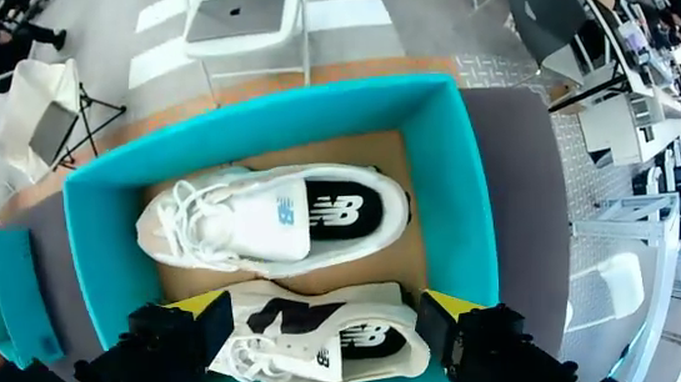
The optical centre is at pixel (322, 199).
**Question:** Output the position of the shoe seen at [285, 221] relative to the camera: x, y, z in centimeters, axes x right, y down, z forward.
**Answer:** (-3.2, 1.8, 20.2)

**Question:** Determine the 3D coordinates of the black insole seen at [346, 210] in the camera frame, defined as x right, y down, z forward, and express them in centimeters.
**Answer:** (1.9, 1.2, 25.7)

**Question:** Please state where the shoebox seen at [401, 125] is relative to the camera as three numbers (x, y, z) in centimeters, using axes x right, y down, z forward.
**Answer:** (8.8, -8.7, 29.5)

